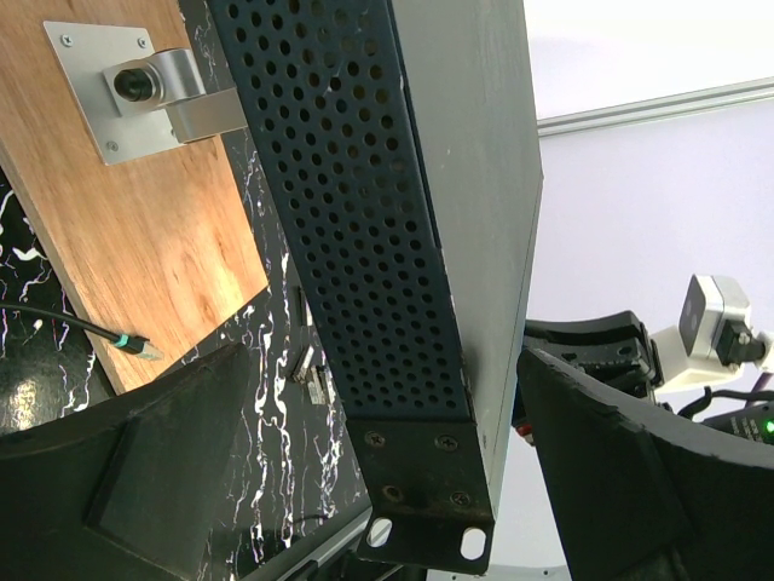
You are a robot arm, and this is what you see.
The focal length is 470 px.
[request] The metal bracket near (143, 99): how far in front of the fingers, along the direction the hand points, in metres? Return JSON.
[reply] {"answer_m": 0.261}
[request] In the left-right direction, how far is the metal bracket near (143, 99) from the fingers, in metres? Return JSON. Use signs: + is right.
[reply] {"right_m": -0.187}
